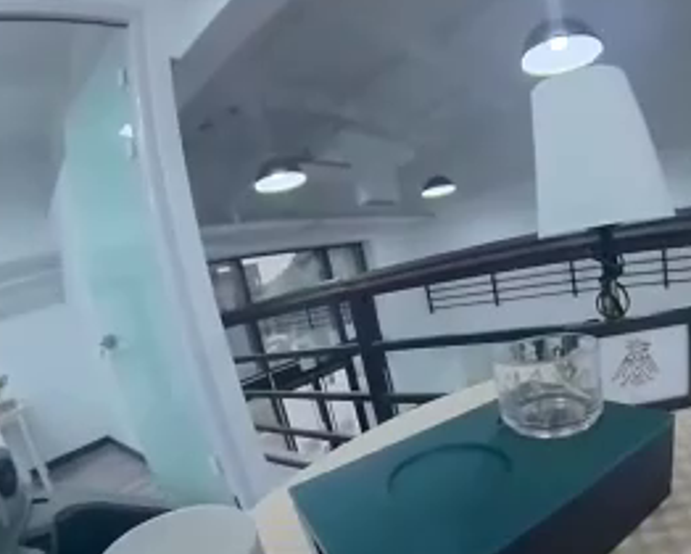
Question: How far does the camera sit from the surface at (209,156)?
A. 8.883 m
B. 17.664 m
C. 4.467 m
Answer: C. 4.467 m

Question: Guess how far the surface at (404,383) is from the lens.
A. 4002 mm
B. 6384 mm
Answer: B. 6384 mm

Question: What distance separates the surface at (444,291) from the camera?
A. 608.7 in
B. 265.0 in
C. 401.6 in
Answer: B. 265.0 in

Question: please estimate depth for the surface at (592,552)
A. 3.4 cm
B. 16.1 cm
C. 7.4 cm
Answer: B. 16.1 cm

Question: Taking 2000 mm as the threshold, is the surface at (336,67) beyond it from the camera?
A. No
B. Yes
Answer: B. Yes

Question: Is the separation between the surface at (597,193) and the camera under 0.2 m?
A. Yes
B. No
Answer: B. No

